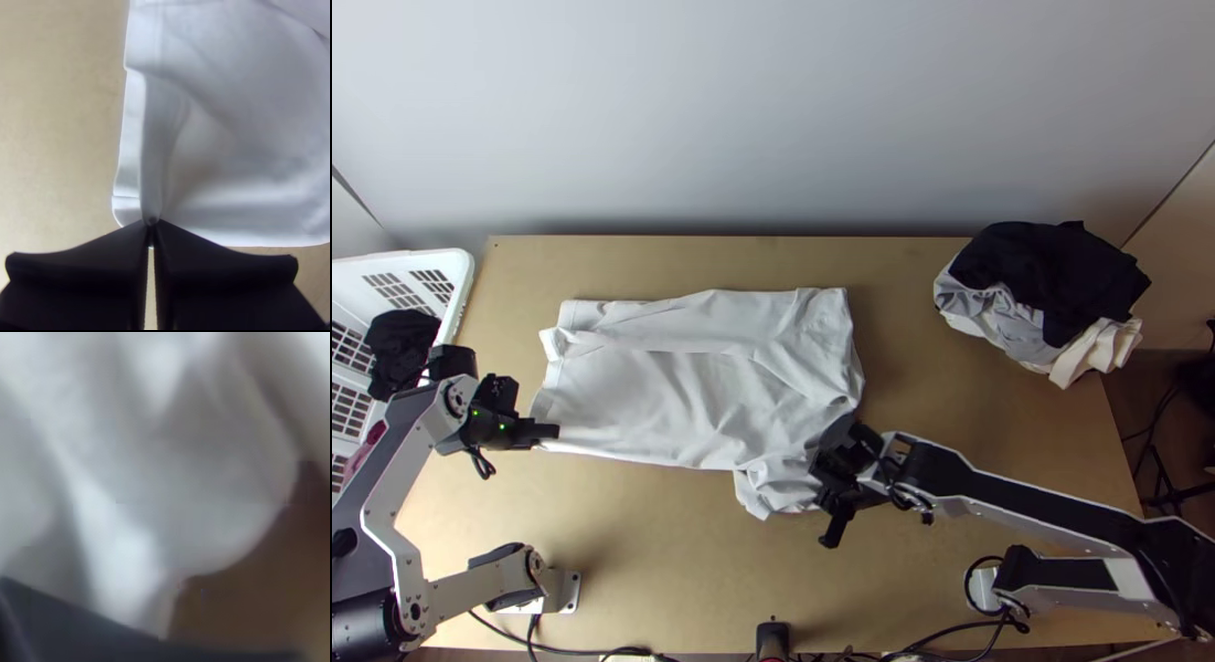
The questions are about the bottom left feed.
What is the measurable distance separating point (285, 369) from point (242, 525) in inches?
2.00

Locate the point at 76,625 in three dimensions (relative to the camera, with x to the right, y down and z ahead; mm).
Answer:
(-13, 20, 68)

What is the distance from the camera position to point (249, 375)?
0.140 m

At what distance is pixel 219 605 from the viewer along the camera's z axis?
0.496 feet

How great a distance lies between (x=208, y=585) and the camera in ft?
0.499

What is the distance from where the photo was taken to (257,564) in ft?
0.511

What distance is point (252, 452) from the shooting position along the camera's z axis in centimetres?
14.4

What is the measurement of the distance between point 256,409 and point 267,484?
0.078 ft

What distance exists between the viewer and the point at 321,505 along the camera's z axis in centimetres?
16.3

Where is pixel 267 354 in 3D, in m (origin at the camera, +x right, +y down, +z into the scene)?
(0.036, -0.044, 0.141)

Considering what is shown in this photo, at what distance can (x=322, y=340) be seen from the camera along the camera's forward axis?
14.5 cm

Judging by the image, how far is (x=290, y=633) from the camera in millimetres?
153

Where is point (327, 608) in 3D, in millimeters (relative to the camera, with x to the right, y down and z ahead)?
(62, 39, 157)

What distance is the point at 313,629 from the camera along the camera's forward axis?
0.155 meters
